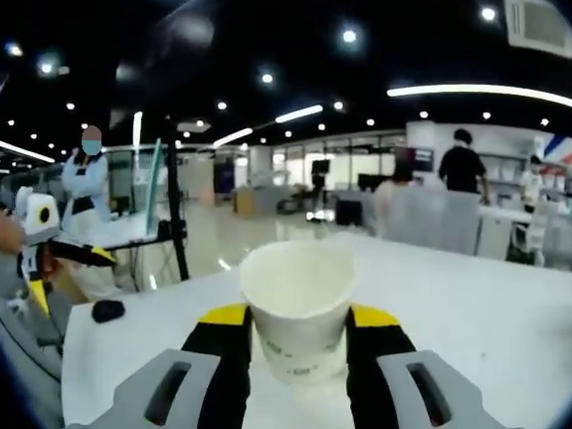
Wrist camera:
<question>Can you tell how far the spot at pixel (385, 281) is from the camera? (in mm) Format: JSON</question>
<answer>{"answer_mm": 532}</answer>
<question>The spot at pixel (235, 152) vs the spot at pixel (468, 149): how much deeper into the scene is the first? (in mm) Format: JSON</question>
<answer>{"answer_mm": 4311}</answer>
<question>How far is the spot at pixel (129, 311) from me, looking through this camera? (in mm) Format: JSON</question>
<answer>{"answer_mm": 362}</answer>
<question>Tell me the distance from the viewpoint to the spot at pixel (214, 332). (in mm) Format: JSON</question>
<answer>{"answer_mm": 79}</answer>
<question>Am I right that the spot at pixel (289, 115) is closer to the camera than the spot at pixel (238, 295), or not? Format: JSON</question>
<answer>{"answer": false}</answer>
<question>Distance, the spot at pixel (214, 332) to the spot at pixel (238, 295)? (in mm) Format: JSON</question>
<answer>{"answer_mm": 454}</answer>
